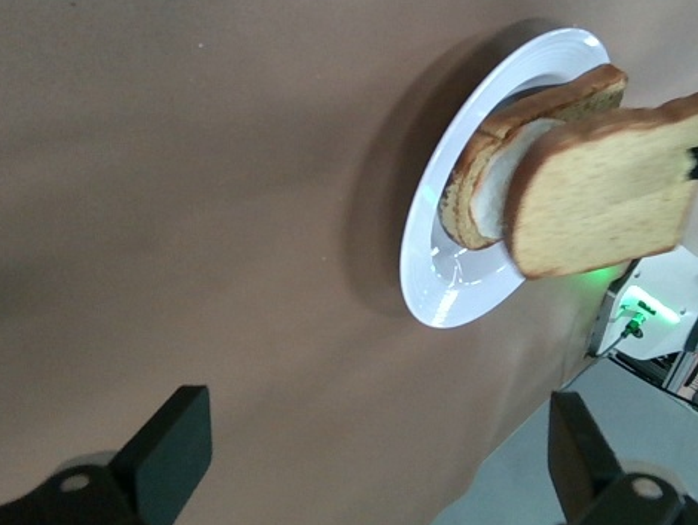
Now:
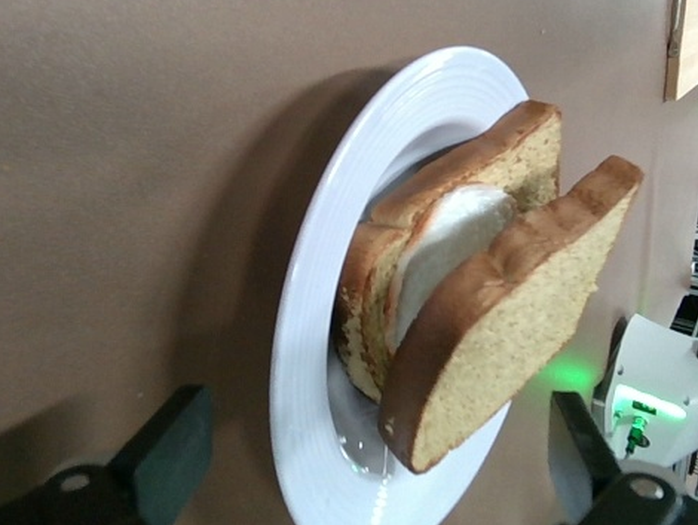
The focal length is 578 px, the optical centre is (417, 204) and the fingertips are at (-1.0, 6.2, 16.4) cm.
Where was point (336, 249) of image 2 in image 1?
[460, 145]
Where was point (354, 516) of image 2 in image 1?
[430, 299]
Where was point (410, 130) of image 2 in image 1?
[524, 75]
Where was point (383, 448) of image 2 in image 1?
[452, 266]
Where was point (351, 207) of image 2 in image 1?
[477, 117]
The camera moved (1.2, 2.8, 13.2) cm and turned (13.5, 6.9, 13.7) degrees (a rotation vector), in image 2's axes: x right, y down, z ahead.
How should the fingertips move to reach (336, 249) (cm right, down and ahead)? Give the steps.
Match in image 1: (460, 145)
Lens distortion: small
Corrected for the turn = (460, 145) rotated by (-13.5, -6.9, -13.7) degrees = (392, 281)
Shift in x = 392 − 336 = 56 px
Pixels from centre = 392 − 417 = -25 px
Depth = (focal length × move right − pixels from centre × move ahead) / shift = (578 × 1.2 − (-25) × 13.2) / 56 = (693.6 − (-330)) / 56 = 1023.6 / 56 = 18.3 cm
Right of the camera = (x − centre x) × depth / focal length = (336 − 417) × 18.3 / 578 = -2.6 cm
Down from the camera = (y − centre y) × depth / focal length = (249 − 204) × 18.3 / 578 = 1.4 cm
From the fingertips = (right, down, depth) − fingertips = (-2.6, 1.4, 18.3) − (-1.0, 6.2, 16.4) = (-1.6, -4.8, 1.9) cm
Between the fingers? no
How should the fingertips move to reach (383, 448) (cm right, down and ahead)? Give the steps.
Match in image 1: (452, 266)
Lens distortion: small
Corrected for the turn = (452, 266) rotated by (-13.5, -6.9, -13.7) degrees = (414, 406)
Shift in y = 406 − 448 = -42 px
Pixels from centre = 406 − 204 = 202 px
Depth = (focal length × move down − pixels from centre × move ahead) / shift = (578 × 2.8 − 202 × 13.2) / (-42) = (1618.4 − 2666.4) / (-42) = -1048 / (-42) = 25.0 cm
Right of the camera = (x − centre x) × depth / focal length = (383 − 417) × 25.0 / 578 = -1.5 cm
Down from the camera = (y − centre y) × depth / focal length = (448 − 204) × 25.0 / 578 = 10.6 cm
From the fingertips = (right, down, depth) − fingertips = (-1.5, 10.6, 25.0) − (-1.0, 6.2, 16.4) = (-0.5, 4.4, 8.6) cm
Between the fingers? no
